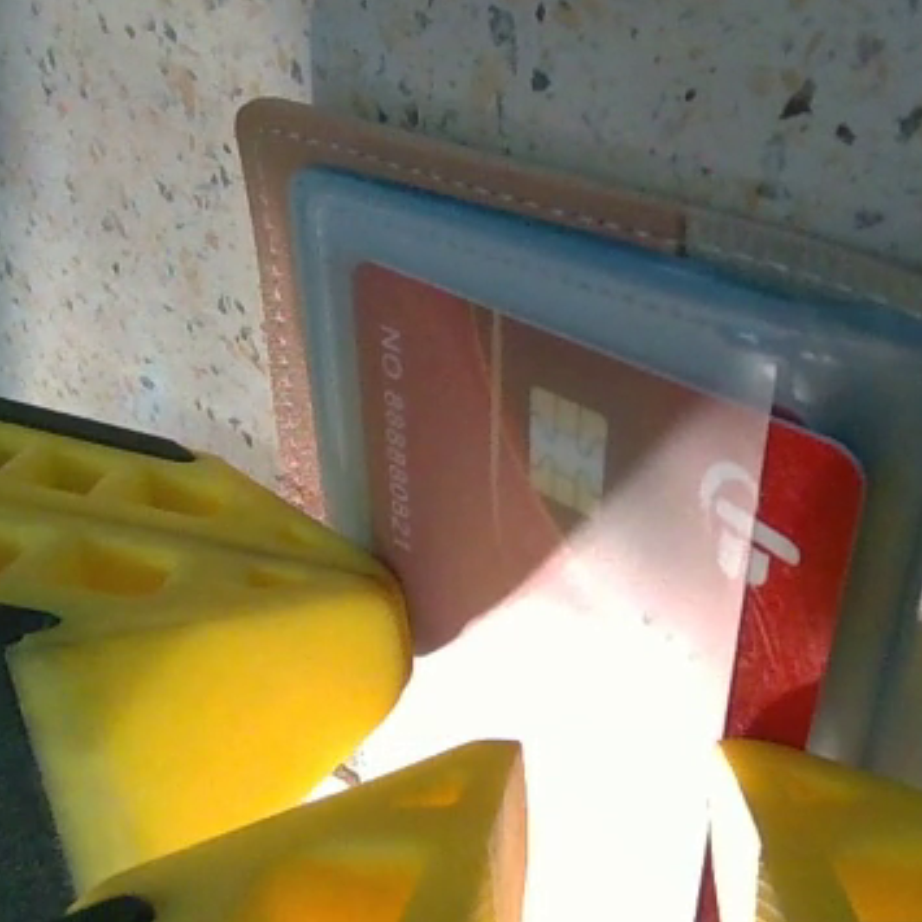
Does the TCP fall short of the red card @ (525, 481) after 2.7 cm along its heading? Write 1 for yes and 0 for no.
0
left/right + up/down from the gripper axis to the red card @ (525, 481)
left 0.9 cm, up 2.4 cm
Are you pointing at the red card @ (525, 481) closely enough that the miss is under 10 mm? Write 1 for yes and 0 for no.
0
